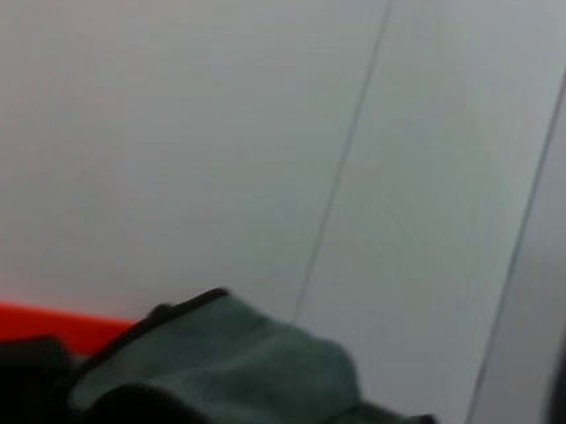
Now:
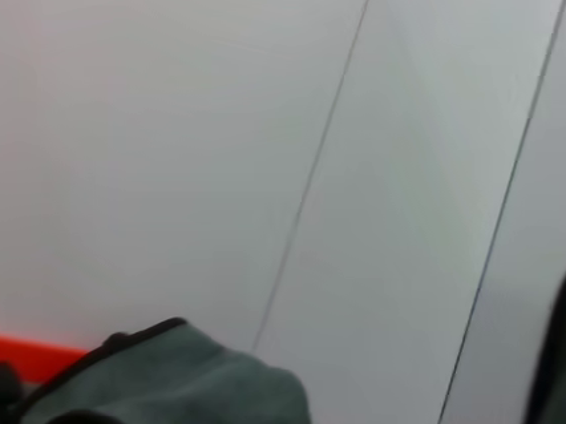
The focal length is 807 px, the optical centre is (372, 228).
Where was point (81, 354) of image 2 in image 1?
[128, 325]
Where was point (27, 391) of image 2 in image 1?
[75, 364]
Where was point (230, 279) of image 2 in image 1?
[271, 248]
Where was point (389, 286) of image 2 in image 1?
[427, 251]
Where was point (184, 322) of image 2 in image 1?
[226, 293]
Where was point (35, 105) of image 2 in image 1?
[74, 73]
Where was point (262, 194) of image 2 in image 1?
[301, 160]
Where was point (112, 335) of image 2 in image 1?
[156, 307]
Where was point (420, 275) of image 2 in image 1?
[458, 239]
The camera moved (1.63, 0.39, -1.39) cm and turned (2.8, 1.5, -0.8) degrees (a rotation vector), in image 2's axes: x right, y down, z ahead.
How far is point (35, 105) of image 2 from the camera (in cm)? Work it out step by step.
Same point in image 1: (74, 73)
Lens distortion: small
With the camera's turn undone = (74, 73) rotated by (-2.8, -1.5, 0.8) degrees = (54, 108)
Parallax in x = 54 - 35 = 19 px
Pixels from centre = 54 - 372 = -318 px
Depth = (focal length * move right - pixels from centre * move ahead) / parallax = (807 * 1.63 - (-318) * (-1.39)) / 19 = (1315.41 - 442.02) / 19 = 873.39 / 19 = 46.0 cm
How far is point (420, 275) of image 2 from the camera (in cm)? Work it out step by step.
Same point in image 1: (458, 239)
Lens distortion: small
With the camera's turn undone = (458, 239) rotated by (-2.8, -1.5, 0.8) degrees = (436, 279)
Parallax in x = 436 - 420 = 16 px
Pixels from centre = 436 - 372 = 64 px
Depth = (focal length * move right - pixels from centre * move ahead) / parallax = (807 * 1.63 - 64 * (-1.39)) / 16 = (1315.41 - (-88.96)) / 16 = 1404.37 / 16 = 87.8 cm
